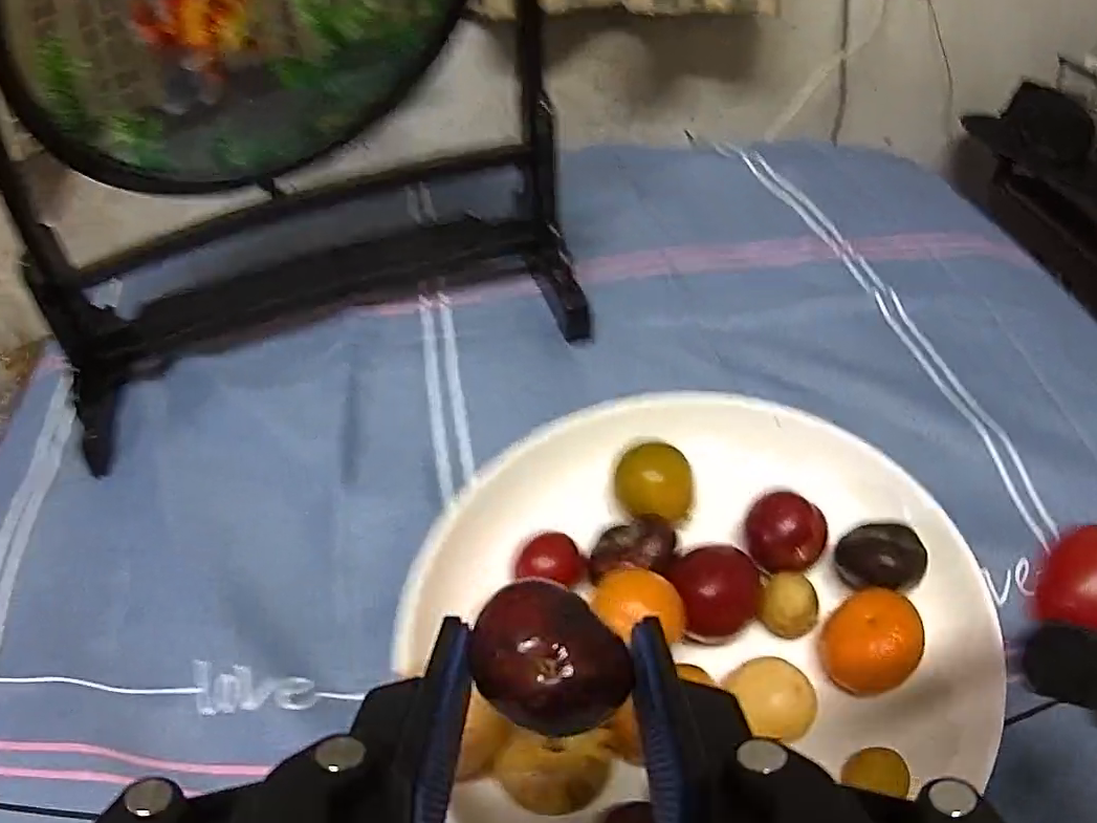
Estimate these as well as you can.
What's the minimum gripper opening that fits around the dark purple fruit located at (550, 667)? Reply in plain English. The dark purple fruit located at (550, 667): about 1.2 in.
From the camera, how far is the white plate located at (743, 445)? Reply in plain English. It's roughly 12.3 in from the lens.
I want to know how far the tomato located at (1092, 582) is from the camera. Reply in plain English. Roughly 3.8 in.
farther from camera: the dark maroon fruit located at (643, 544) or the dark purple fruit located at (550, 667)? Reply in plain English. It's the dark maroon fruit.
If you stretched a string from the black-framed oval ornament stand located at (160, 147) straight to the tomato located at (1092, 582), how long would it be? Reply in plain English. 17.7 in
